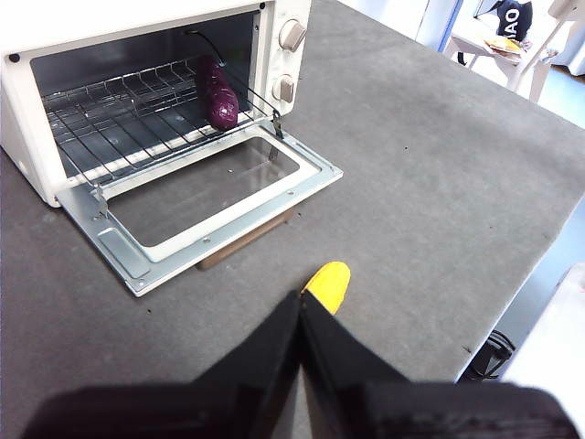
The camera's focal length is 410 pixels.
- What's the camera depth reading for the spot at x=487, y=184? In centimetres, please. Answer in JSON.
- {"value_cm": 64.1}
- What is the true 3D distance from the eggplant at x=219, y=94 to the table at x=430, y=184? In centimetres, please. Answer in JSON.
- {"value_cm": 33.4}
- How far away from the viewer does the spot at x=505, y=14 sit? In centimetres, please. Answer in JSON.
- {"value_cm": 184.1}
